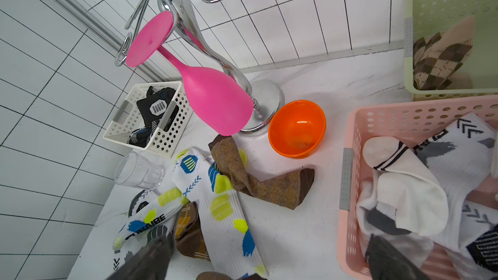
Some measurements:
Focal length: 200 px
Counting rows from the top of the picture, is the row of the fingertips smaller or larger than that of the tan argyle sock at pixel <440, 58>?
The row number is larger for the fingertips.
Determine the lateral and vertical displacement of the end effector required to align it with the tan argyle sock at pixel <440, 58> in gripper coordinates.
The gripper should go 24.4 centimeters right and 4.8 centimeters up.
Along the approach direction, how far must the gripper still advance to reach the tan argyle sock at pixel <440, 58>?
About 24.0 centimeters along the axis.
